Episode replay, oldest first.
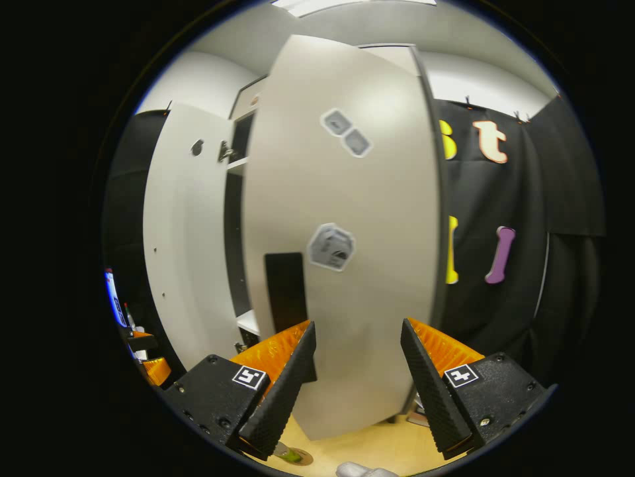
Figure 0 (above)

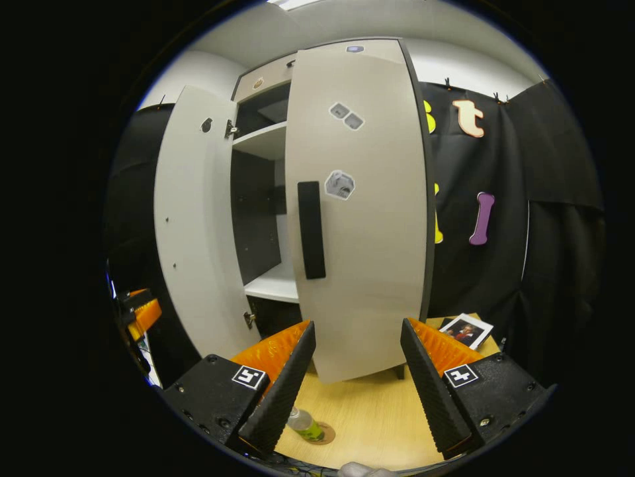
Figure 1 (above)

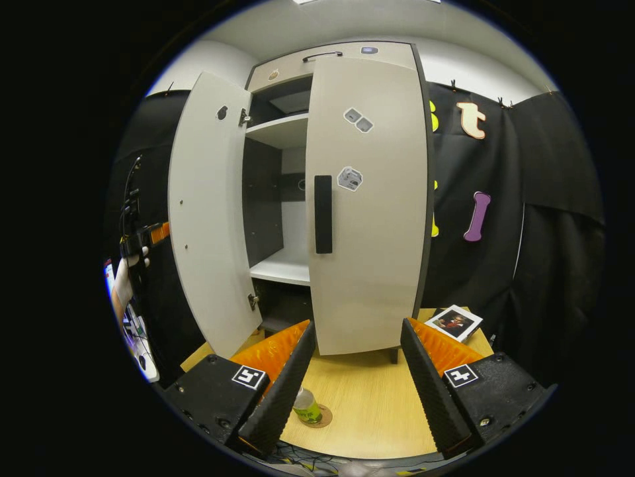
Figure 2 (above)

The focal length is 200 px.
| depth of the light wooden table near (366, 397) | 37.4 centimetres |
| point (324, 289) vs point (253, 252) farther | point (253, 252) |
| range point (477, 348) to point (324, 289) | 63.2 centimetres |
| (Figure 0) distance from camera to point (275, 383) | 6.8 centimetres |
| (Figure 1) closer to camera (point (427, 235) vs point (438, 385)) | point (438, 385) |
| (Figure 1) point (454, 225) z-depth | 78.3 centimetres |
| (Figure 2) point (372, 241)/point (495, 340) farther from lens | point (495, 340) |
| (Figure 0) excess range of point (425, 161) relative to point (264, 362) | 15.7 centimetres |
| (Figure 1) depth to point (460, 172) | 72.7 centimetres |
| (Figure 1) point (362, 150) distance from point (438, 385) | 33.6 centimetres |
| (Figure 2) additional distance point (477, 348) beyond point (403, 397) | 8.5 centimetres |
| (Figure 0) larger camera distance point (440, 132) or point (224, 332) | point (224, 332) |
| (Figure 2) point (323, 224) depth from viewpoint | 38.5 centimetres |
